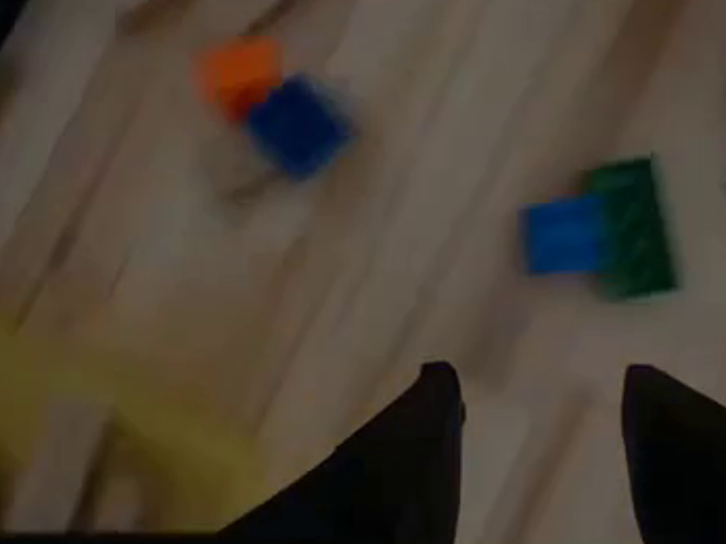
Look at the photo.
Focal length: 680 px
1. How far does the point at (517, 258) lie from the point of view of this shot?
A. 12.5 inches B. 6.3 inches
A. 12.5 inches
2. i need the depth for the point at (78, 522)
A. 12.3 inches B. 23.1 inches
A. 12.3 inches
3. Range to the point at (591, 461)?
A. 7.6 inches B. 12.1 inches
B. 12.1 inches
4. I'd like the distance from the camera to the point at (647, 149).
A. 22.8 inches B. 12.4 inches
B. 12.4 inches
5. Find the depth of the point at (335, 47).
A. 27.5 inches B. 2.9 inches C. 6.1 inches D. 13.0 inches
D. 13.0 inches
6. Give the depth of the point at (421, 268) relative to the camera.
A. 26.8 inches B. 12.6 inches C. 57.1 inches
B. 12.6 inches
7. How far is the point at (601, 480) from me, looking through this camera?
A. 12.1 inches B. 24.6 inches C. 2.9 inches D. 5.9 inches
A. 12.1 inches
